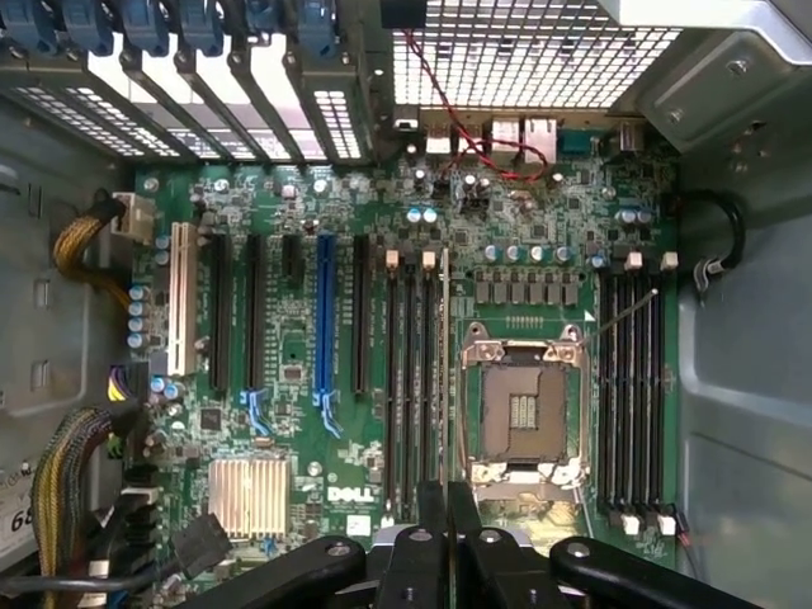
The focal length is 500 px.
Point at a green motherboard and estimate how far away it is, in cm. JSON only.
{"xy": [373, 333], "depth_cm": 29.4}
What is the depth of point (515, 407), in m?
0.291
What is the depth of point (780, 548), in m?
0.213
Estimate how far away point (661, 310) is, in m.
0.289
